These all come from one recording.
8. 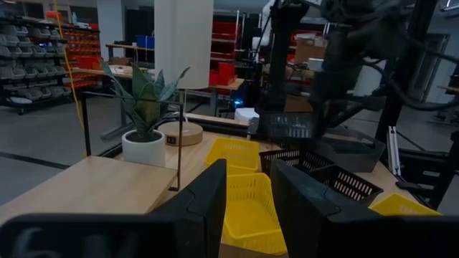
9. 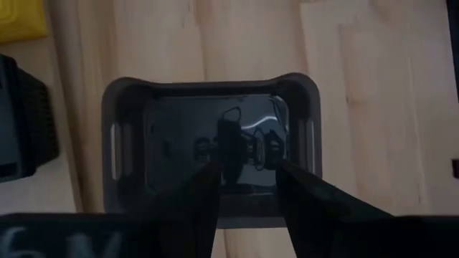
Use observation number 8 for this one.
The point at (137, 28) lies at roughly 4373 mm from the camera.
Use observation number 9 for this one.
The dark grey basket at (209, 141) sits 313 mm from the camera.
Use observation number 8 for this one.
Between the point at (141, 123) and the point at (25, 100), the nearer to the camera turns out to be the point at (141, 123).
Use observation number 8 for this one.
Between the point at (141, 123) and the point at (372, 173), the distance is 682 mm.
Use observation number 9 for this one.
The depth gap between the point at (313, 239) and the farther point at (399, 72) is 245 mm.
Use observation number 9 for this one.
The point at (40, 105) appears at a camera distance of 238 mm.
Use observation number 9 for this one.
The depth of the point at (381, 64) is 317 mm.
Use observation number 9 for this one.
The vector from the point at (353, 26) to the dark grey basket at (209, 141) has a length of 255 mm.
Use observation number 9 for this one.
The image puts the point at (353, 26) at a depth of 319 mm.
